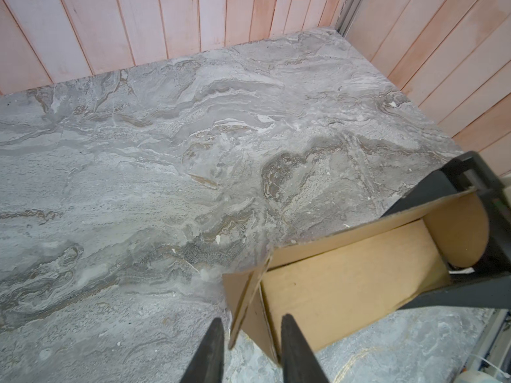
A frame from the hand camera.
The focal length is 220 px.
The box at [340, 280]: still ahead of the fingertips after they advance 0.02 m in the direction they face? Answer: yes
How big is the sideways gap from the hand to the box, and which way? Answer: 0.05 m to the right
